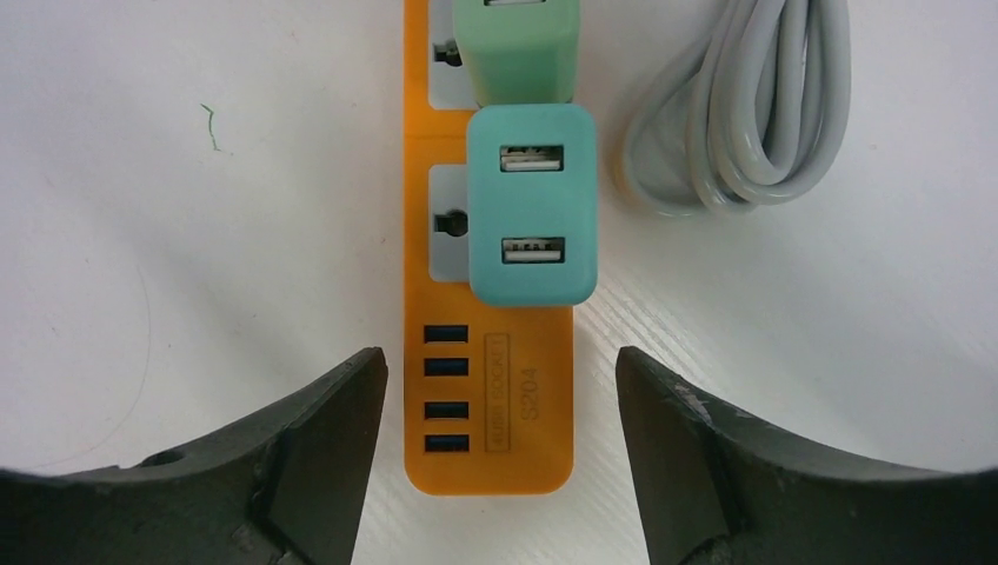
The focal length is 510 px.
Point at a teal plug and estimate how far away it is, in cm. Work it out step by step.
Location: (531, 140)
Endpoints: (532, 105), (532, 305)
Size in pixels = 305 − 105 = 200 px
True size ≈ 3.9 cm
Depth = focal length × true size / size in pixels = 510 × 3.9 / 200 = 9.9 cm
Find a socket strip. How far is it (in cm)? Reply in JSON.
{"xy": [490, 424], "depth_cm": 14.3}
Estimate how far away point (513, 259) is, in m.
0.10
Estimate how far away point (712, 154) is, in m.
0.15
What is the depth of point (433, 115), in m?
0.14
